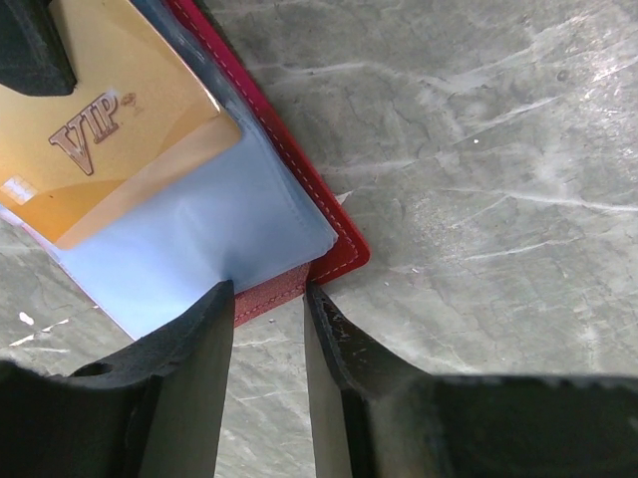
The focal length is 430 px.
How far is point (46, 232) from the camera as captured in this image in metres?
0.139

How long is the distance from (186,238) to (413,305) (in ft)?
0.263

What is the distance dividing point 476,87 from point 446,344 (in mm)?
88

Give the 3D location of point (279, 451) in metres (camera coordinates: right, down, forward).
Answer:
(-0.019, 0.100, 0.200)

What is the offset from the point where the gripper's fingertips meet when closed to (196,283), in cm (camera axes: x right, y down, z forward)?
(-2.6, -0.3, 0.1)

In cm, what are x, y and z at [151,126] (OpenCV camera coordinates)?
(-4.7, -3.1, 11.7)

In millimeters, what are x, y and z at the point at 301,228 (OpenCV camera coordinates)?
(-6, -3, 133)

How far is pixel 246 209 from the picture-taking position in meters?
0.132

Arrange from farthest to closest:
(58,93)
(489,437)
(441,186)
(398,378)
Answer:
(441,186)
(58,93)
(398,378)
(489,437)

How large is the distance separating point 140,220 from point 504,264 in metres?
0.118

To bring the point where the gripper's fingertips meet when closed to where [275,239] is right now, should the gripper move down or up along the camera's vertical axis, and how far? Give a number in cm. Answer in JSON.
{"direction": "up", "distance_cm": 1.8}

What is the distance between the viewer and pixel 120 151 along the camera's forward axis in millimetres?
121

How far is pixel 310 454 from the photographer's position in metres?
0.199

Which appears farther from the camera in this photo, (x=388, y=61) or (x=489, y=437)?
(x=388, y=61)

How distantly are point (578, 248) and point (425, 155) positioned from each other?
0.181 feet

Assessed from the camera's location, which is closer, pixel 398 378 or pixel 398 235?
pixel 398 378

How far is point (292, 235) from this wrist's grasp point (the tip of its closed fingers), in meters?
0.026

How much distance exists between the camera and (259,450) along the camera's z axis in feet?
0.662

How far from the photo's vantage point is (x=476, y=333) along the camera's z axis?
154 millimetres

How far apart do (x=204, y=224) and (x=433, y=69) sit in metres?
0.080

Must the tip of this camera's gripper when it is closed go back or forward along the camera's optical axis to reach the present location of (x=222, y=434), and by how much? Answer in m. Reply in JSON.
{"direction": "forward", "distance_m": 0.051}

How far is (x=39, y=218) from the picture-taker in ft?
0.443

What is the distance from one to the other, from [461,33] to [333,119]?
38 millimetres

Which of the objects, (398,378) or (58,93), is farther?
(58,93)

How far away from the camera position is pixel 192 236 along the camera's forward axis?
139 millimetres

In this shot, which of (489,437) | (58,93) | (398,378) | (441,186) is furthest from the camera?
(441,186)

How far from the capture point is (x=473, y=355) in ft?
0.520
